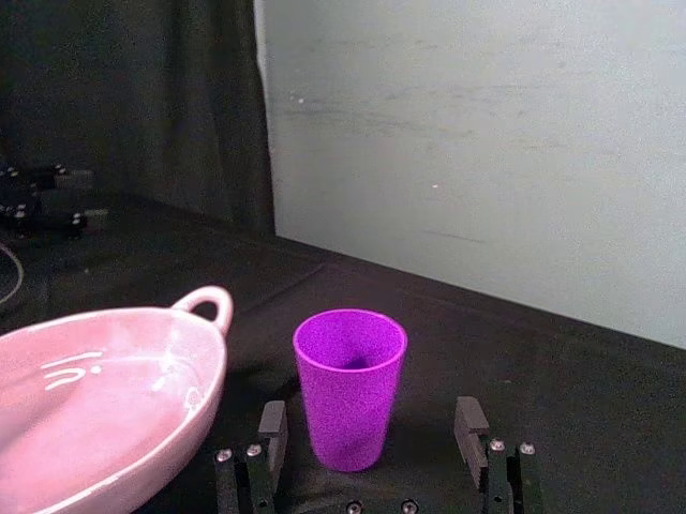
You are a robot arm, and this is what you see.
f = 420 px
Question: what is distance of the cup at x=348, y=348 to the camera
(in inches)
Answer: 11.0 in

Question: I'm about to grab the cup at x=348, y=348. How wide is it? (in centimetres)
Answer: 5.4 cm

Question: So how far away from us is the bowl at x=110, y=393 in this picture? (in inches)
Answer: 11.4 in

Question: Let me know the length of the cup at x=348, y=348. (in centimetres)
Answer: 9.6 cm

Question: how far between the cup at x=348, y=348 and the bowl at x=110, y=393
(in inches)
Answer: 6.6 in

